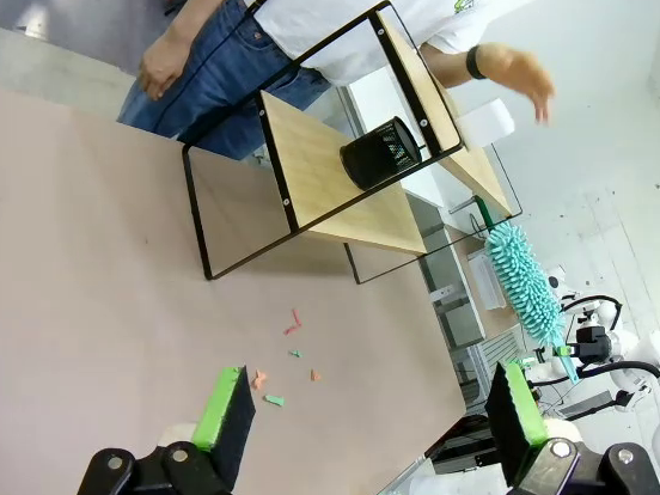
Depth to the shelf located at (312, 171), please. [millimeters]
554mm

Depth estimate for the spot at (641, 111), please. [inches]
119.3in

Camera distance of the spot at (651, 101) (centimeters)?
297.1cm

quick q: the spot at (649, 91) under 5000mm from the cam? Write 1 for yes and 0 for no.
1

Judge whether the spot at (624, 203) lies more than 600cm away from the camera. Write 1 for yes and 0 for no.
0

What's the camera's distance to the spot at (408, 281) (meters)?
1.113m

